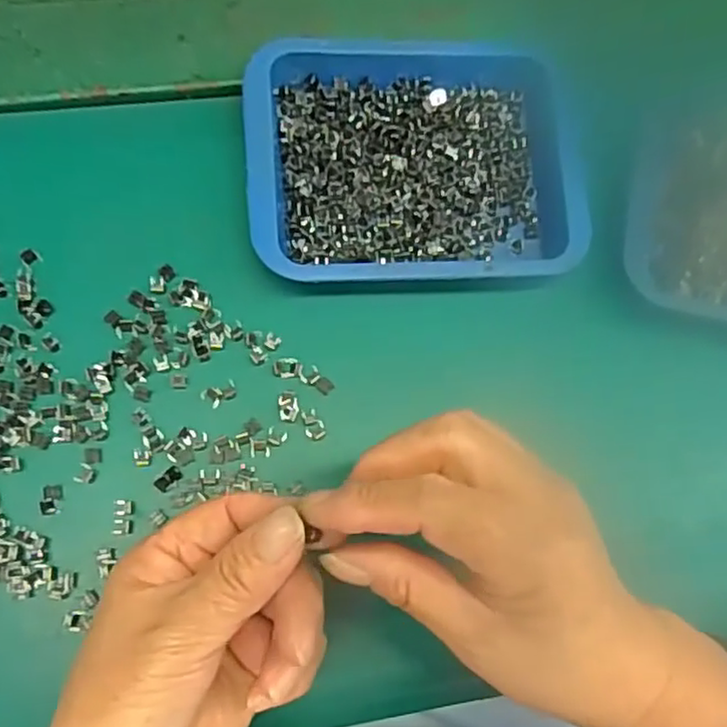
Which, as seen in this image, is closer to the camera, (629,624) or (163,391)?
(629,624)

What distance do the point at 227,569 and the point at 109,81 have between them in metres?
0.248

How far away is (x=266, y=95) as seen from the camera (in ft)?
1.083

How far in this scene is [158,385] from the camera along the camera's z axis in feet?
1.012

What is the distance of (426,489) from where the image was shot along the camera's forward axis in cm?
19.9

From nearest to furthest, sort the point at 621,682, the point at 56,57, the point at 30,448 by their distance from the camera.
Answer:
the point at 621,682
the point at 30,448
the point at 56,57

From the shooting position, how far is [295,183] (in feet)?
1.096

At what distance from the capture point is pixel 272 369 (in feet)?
1.040

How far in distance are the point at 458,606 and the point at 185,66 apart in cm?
28.4

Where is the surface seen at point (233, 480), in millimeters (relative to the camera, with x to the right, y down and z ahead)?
(-58, 53, 299)

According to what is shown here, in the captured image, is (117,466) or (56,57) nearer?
(117,466)

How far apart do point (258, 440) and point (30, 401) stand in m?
0.101

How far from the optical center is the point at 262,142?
0.323 meters

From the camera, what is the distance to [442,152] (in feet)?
1.142

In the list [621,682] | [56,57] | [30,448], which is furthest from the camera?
[56,57]

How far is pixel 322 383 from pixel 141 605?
13.6 centimetres

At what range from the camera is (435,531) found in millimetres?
196

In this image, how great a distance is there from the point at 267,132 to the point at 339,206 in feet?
0.148

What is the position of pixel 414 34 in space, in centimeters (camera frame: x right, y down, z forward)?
(2.5, -16.3, 36.7)

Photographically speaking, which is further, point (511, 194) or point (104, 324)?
point (511, 194)

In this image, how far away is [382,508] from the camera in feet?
0.659

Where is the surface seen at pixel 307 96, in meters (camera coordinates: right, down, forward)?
(-0.027, -0.126, 0.348)

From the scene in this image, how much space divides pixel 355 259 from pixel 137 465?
0.139 metres
